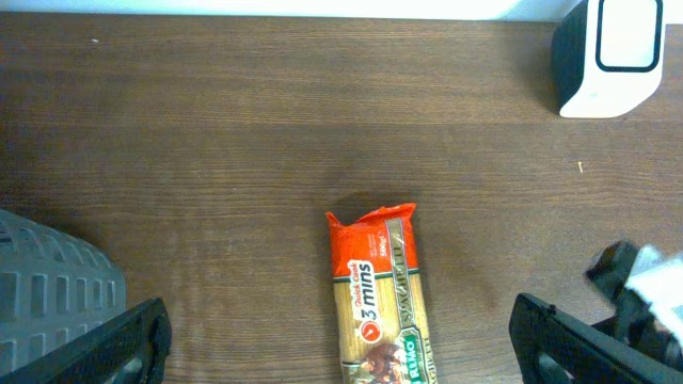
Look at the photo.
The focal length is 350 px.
Estimate the left/right move needed to align the gripper with the gray slotted basket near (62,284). A rough figure will do. -> Left 0.19 m
What's the approach distance from the fingertips to the orange pasta packet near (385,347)? A rough figure will do. -> 0.15 m
How big is the sideways gap from the hand to the orange pasta packet, and which way? A rough figure will do. -> Right 0.04 m
Tell me whether the orange pasta packet is above or below the gripper axis in the wrist view, and how far. A rough figure will do. -> Down 0.19 m
